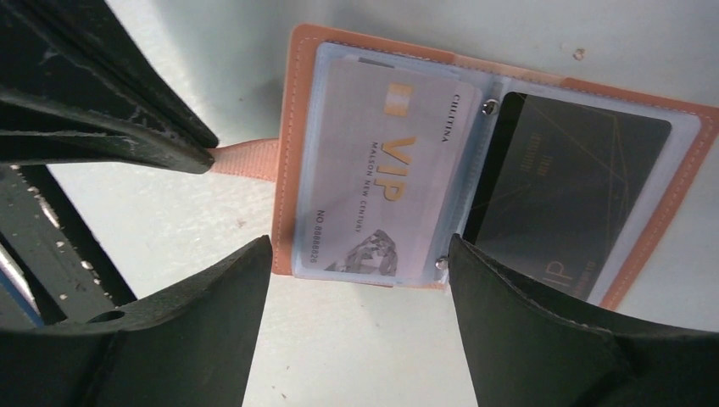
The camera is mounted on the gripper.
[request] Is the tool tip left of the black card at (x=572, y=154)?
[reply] yes
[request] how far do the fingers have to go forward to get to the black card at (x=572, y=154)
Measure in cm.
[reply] 2.1cm along the approach axis.
